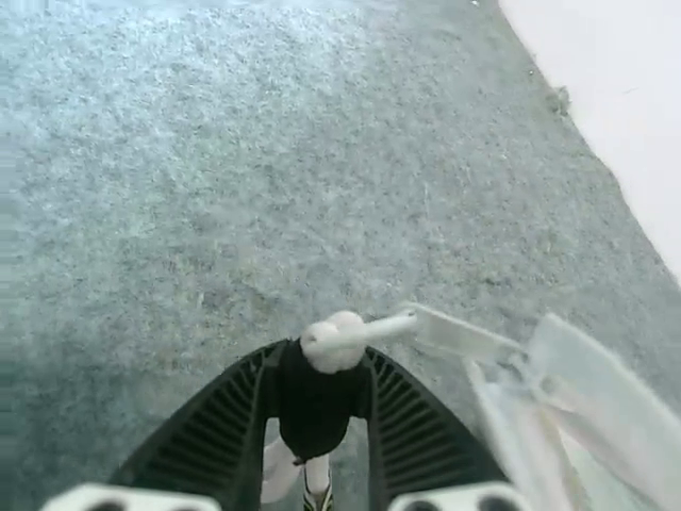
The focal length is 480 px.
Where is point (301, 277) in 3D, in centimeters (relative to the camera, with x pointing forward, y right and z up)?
(24.6, -2.6, -1.1)

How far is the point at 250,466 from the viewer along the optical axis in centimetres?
9.0

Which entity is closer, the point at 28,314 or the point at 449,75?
the point at 28,314

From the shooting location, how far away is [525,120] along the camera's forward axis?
43.6 centimetres

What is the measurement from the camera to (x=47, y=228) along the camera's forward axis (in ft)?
0.67

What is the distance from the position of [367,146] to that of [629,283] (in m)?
0.23

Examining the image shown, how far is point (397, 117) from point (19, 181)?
24.1 centimetres

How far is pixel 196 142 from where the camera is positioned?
259 millimetres

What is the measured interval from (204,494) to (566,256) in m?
0.34

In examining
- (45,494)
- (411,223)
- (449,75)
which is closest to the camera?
(45,494)

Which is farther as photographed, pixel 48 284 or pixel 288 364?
pixel 48 284

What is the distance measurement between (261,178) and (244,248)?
1.91 inches

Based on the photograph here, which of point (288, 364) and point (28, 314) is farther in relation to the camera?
point (28, 314)

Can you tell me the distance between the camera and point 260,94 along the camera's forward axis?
300 millimetres

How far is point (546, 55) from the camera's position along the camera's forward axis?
50.2cm

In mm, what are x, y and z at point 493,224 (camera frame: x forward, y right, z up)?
(342, 101, 23)

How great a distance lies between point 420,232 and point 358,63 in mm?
151

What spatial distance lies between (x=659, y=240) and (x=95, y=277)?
0.43 metres

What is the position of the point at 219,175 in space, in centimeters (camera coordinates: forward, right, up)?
(25.6, -7.0, 4.3)

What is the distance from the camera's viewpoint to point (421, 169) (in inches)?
13.30

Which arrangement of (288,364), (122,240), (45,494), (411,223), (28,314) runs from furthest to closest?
(411,223), (122,240), (28,314), (45,494), (288,364)

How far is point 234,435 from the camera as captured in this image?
0.09 meters

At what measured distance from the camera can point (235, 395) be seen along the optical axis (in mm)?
104
